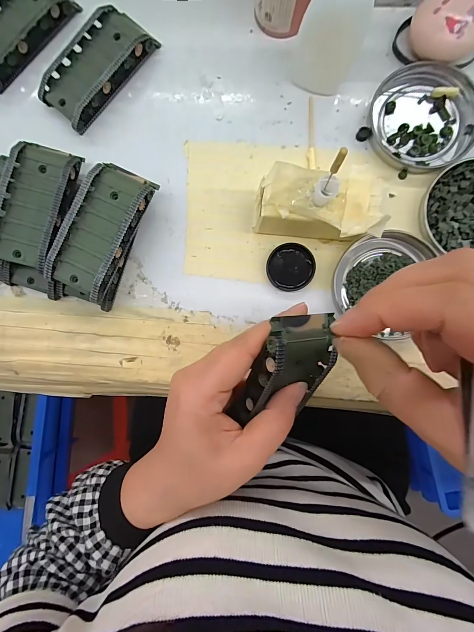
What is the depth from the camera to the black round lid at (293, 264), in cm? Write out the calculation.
Edge pixels: (265, 267), (316, 267)
Actual span across the view ≈ 3.9 cm
Span in pixels = 316 - 265 = 51 px
Focal length ≈ 310 px
Distance from the camera = focal length * actual span / span in pixels = 310 * 3.9 / 51 = 23.7 cm
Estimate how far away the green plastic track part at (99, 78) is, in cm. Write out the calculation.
Edge pixels: (129, 17), (50, 107)
Actual span across the view ≈ 9.5 cm
Span in pixels = sqrt((129 - 50)^2 + (107 - 17)^2) = 120 px
Distance from the camera = focal length * actual span / span in pixels = 310 * 9.5 / 120 = 24.5 cm
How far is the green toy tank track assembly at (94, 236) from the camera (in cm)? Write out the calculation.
Edge pixels: (109, 163), (56, 298)
Actual span across the view ≈ 10.8 cm
Span in pixels = sqrt((109 - 56)^2 + (298 - 163)^2) = 145 px
Distance from the camera = focal length * actual span / span in pixels = 310 * 10.8 / 145 = 23.1 cm
